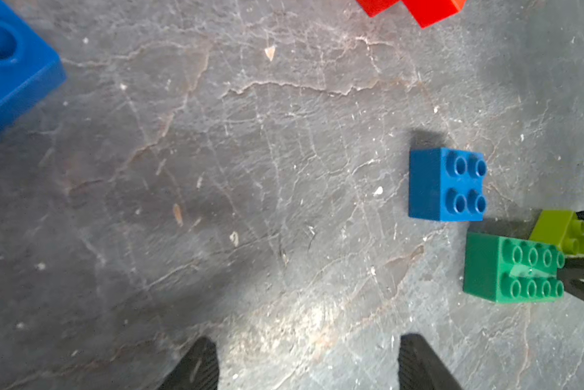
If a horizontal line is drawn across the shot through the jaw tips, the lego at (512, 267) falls above it.
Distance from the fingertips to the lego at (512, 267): 14.0 centimetres.
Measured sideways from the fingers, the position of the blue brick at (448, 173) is 6.7 centimetres right.
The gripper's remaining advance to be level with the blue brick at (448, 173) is 7.6 centimetres.
